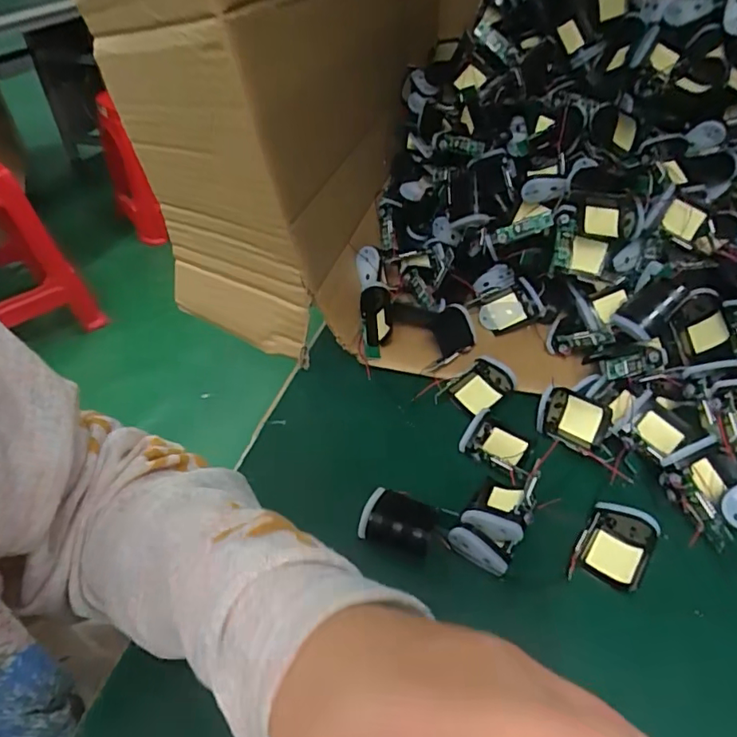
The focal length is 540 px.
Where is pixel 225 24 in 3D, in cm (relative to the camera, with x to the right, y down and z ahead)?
(-7.5, -18.0, 28.4)

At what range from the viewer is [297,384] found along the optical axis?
1.402 ft

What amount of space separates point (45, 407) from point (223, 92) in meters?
0.207

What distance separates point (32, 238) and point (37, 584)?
1482mm

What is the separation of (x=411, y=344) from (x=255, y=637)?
0.301 m

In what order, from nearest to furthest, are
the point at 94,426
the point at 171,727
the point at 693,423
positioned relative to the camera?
the point at 171,727
the point at 94,426
the point at 693,423

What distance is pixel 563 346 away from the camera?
41.6cm

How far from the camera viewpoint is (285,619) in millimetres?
175

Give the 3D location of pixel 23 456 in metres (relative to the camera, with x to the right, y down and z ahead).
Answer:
(-0.149, 0.038, 0.236)

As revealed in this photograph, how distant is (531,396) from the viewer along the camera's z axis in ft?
1.315

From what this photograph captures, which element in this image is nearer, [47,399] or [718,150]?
[47,399]

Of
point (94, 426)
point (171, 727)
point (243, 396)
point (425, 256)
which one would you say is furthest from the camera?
point (243, 396)

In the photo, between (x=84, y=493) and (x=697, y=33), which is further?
(x=697, y=33)

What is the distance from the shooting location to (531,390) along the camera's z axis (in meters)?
0.403

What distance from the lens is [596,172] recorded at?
419 millimetres

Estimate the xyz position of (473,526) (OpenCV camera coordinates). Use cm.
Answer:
(6.0, 9.0, 31.1)

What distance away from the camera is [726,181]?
1.433ft

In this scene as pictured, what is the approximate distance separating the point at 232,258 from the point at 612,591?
0.362 m

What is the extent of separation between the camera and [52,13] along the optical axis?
1.789 meters

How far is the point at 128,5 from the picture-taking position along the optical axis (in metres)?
0.342

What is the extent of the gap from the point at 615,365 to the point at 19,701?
36.0cm

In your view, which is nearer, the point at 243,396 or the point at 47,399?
the point at 47,399

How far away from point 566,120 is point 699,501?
12.91 inches
